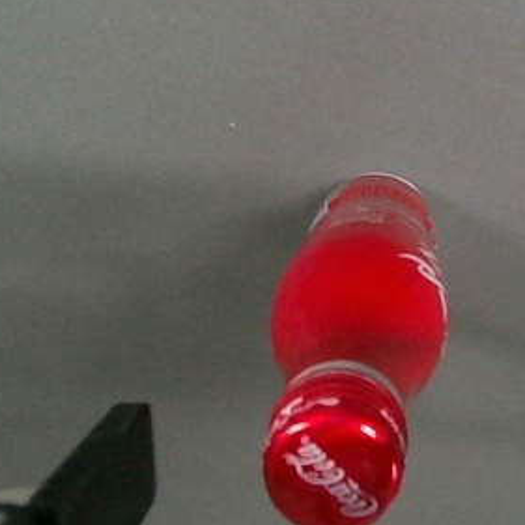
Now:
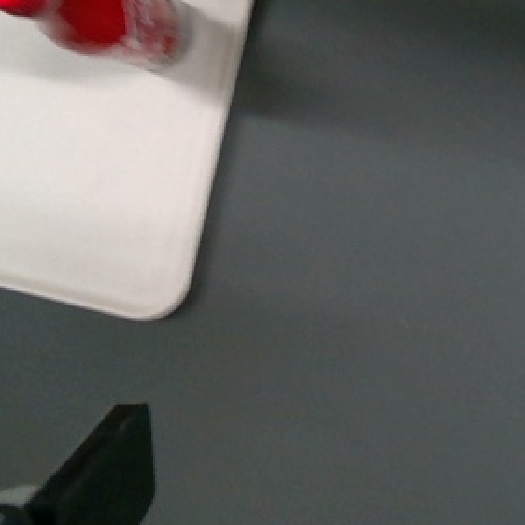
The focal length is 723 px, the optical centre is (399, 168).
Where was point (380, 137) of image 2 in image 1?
out of view
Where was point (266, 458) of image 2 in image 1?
[42, 349]
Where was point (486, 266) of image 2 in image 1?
[362, 15]
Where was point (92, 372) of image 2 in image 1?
out of view
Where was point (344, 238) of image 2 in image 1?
out of view
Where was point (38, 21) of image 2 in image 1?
out of view
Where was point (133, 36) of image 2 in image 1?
out of view
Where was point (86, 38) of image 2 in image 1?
out of view
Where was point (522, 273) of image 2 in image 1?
[422, 24]
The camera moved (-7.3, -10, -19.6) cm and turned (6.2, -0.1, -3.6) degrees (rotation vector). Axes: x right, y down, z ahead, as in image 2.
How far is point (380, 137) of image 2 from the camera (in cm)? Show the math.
In image 1: out of view, so can't triangulate
Estimated depth ~ 49.9 cm
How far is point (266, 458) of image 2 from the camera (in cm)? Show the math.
In image 1: (42, 349)
Lens distortion: small
Without the rotation = (42, 349) rotated by (-6.2, 0.1, 3.6) degrees = (19, 411)
Disparity in x = 19 - 266 = -247 px
Pixels from centre = 19 - 399 = -380 px
Depth = (focal length * move right - pixels from centre * move ahead) / disparity = (723 * (-7.3) - (-380) * (-19.6)) / (-247) = (-5277.9 - 7448) / (-247) = -12725.9 / (-247) = 51.5 cm
